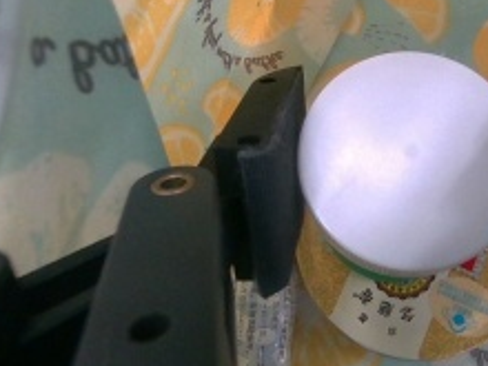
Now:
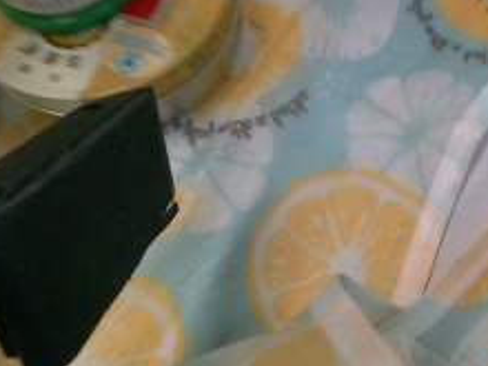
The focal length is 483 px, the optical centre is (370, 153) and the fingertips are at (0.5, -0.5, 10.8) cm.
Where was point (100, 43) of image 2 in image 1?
[430, 294]
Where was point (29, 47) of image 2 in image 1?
[365, 295]
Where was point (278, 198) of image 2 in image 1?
out of view
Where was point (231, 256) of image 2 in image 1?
out of view
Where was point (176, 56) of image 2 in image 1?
out of view
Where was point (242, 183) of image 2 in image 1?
out of view
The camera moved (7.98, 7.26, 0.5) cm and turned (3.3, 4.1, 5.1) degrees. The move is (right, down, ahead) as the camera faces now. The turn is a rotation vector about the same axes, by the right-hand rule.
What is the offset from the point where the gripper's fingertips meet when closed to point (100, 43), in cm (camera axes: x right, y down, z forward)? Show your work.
Match in image 1: (430, 294)
Lens distortion: small
Corrected for the turn = (430, 294) rotated by (-3.3, -4.1, -5.1) degrees = (410, 319)
Disparity in x = 410 - 100 = 310 px
Pixels from centre = 410 - 370 = 40 px
Depth = (focal length * move right - pixels from centre * move ahead) / disparity = (483 * 7.98 - 40 * 0.5) / 310 = (3854.34 - 20) / 310 = 3834.34 / 310 = 12.4 cm
Right of the camera = (x - centre x) * depth / focal length = (100 - 370) * 12.4 / 483 = -6.9 cm
Down from the camera = (y - centre y) * depth / focal length = (43 - 153) * 12.4 / 483 = -2.8 cm
From the fingertips = (right, down, depth) - fingertips = (-6.9, -2.8, 12.4) - (0.5, -0.5, 10.8) = (-7.4, -2.3, 1.6) cm
Between the fingers? no
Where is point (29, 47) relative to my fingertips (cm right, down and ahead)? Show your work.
Match in image 1: (365, 295)
Lens distortion: small
Corrected for the turn = (365, 295) rotated by (-3.3, -4.1, -5.1) degrees = (344, 328)
Disparity in x = 344 - 29 = 315 px
Pixels from centre = 344 - 370 = -26 px
Depth = (focal length * move right - pixels from centre * move ahead) / disparity = (483 * 7.98 - (-26) * 0.5) / 315 = (3854.34 - (-13)) / 315 = 3867.34 / 315 = 12.3 cm
Right of the camera = (x - centre x) * depth / focal length = (29 - 370) * 12.3 / 483 = -8.7 cm
Down from the camera = (y - centre y) * depth / focal length = (47 - 153) * 12.3 / 483 = -2.7 cm
From the fingertips = (right, down, depth) - fingertips = (-8.7, -2.7, 12.3) - (0.5, -0.5, 10.8) = (-9.2, -2.2, 1.5) cm
Between the fingers? no
